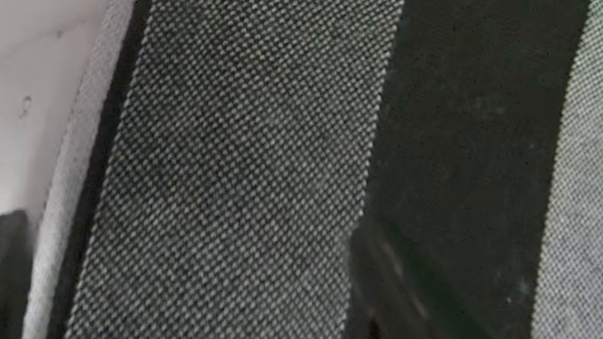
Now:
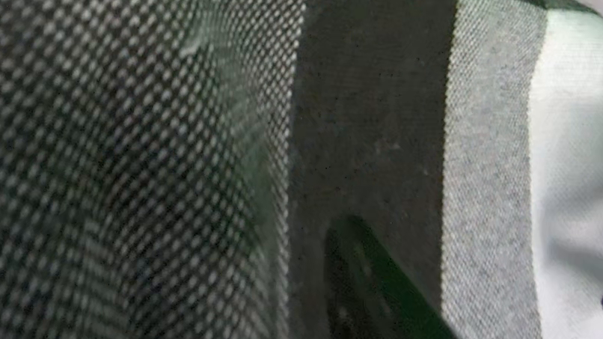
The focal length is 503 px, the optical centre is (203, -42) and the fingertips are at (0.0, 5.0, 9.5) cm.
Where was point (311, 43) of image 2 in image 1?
out of view
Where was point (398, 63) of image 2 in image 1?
[510, 43]
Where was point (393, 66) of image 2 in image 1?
[503, 44]
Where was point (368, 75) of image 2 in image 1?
[475, 43]
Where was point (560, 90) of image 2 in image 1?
out of view
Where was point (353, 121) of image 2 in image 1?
[456, 73]
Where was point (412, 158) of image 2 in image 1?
[518, 129]
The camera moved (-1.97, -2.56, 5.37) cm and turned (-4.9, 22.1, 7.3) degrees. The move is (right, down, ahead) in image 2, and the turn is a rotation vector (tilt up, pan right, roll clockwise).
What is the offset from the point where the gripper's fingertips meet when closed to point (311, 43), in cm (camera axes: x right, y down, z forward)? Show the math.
Same point in image 1: out of view, so can't triangulate
Depth ~ 11.8 cm
Right of the camera = (x - centre x) * depth / focal length = (311 - 203) * 11.8 / 503 = 2.5 cm
Down from the camera = (y - centre y) * depth / focal length = (43 - (-42)) * 11.8 / 503 = 2.0 cm
Offset = (right, down, depth) - fingertips = (2.5, 2.0, 11.8) - (0.0, 5.0, 9.5) = (2.5, -3.0, 2.3) cm
Would closing now pinch that exact spot? no
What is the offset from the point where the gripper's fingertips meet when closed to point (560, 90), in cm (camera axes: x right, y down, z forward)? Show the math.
Same point in image 1: out of view, so can't triangulate
Depth ~ 21.4 cm
Right of the camera ~ 15.2 cm
Down from the camera ~ 5.3 cm
Offset = (right, down, depth) - fingertips = (15.2, 5.3, 21.4) - (0.0, 5.0, 9.5) = (15.2, 0.3, 11.9) cm
Would closing now pinch that exact spot? no
